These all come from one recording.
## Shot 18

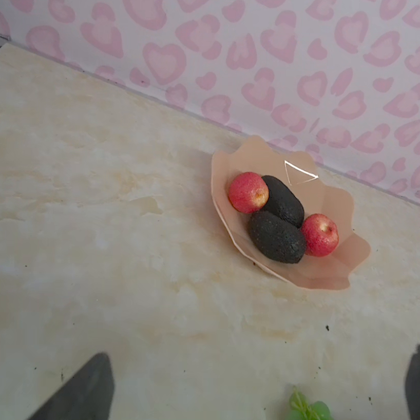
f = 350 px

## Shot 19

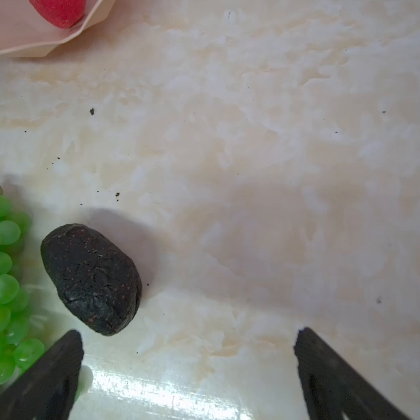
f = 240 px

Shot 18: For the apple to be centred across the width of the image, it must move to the left.
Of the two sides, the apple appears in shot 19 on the left.
